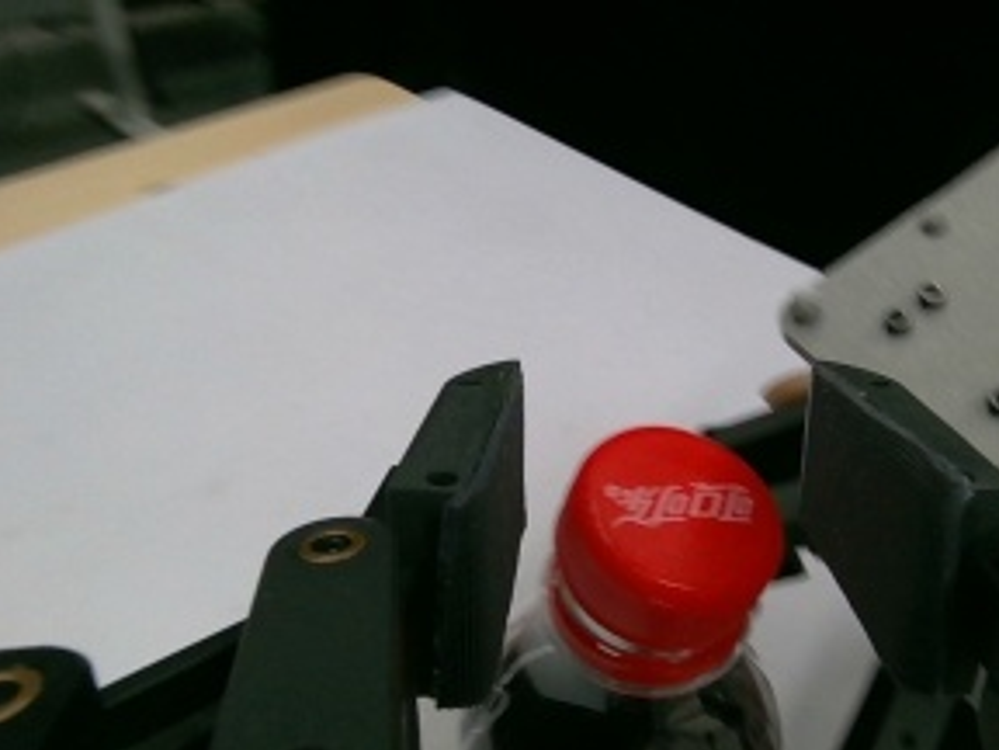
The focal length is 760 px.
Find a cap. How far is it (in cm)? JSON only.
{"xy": [667, 522], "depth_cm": 10.7}
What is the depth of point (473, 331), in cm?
43.4
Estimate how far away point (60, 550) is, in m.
0.301
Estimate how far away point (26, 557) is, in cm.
29.7
